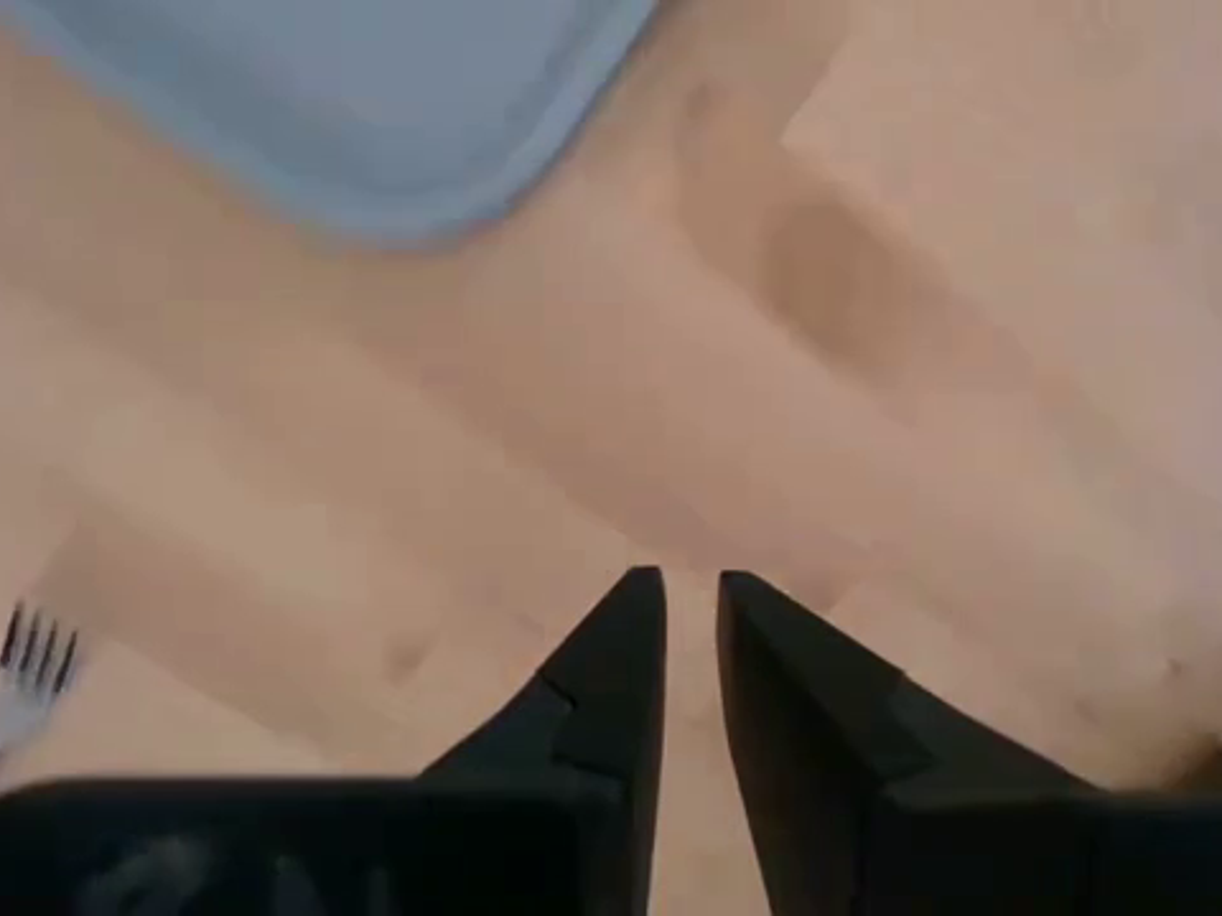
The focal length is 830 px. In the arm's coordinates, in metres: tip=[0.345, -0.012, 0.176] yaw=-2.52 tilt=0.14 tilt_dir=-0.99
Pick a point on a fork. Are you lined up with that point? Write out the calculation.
Fork: at (21, 685)
Spot straight below the gripper: (655, 394)
Offset right in the picture ≈ -0.236 m
Offset up in the picture ≈ -0.109 m
Picture right, in the arm's axes = (cos(yaw), sin(yaw)) = (cos(-2.52), sin(-2.52)) = (-0.813, -0.582)
Picture up, in the arm's axes = (-sin(yaw), cos(yaw)) = (0.582, -0.813)
Move = offset right * picture right + offset up * picture up = -0.236 * (-0.813, -0.582) + (-0.109) * (0.582, -0.813) = (0.128, 0.226) m
Goal = tip + move = (0.345, -0.012) + (0.128, 0.226) = (0.473, 0.214) m
Distance to move = sqrt(0.128^2 + 0.226^2) = 0.260 m
Lined up (within 0.02 m)? 0.260 >= 0.02, so no
